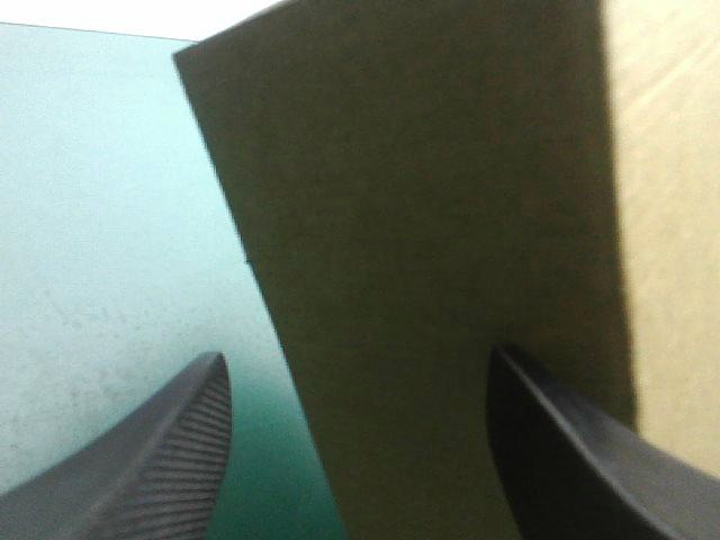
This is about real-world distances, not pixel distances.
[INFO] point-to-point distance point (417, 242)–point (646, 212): 4.5 cm
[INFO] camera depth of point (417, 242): 12.3 cm
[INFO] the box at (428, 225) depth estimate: 12.0 cm
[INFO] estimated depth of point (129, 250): 42.0 cm
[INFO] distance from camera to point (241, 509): 35.9 cm
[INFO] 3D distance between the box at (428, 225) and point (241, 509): 30.9 cm
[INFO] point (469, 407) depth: 13.5 cm
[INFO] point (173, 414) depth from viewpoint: 8.9 cm
